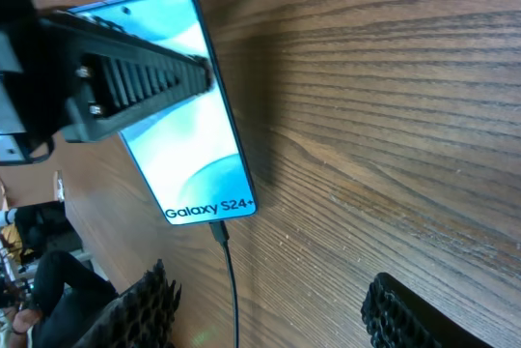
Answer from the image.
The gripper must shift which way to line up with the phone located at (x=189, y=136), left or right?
Left
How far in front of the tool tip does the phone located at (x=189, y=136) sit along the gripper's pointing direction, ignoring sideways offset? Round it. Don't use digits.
Twelve centimetres
